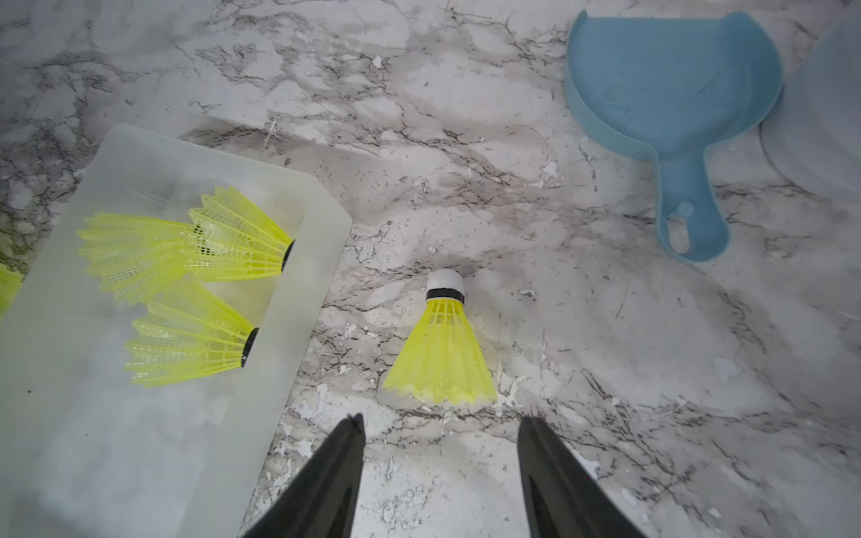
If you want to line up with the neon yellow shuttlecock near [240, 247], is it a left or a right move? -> Left.
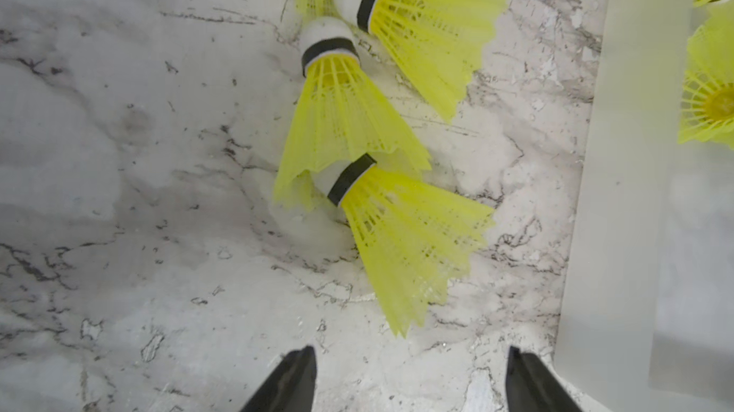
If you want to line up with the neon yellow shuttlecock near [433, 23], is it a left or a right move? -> Right.
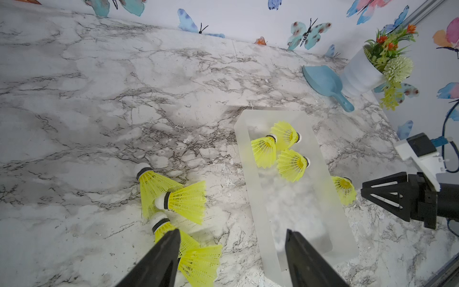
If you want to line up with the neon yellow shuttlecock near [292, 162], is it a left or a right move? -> Right.
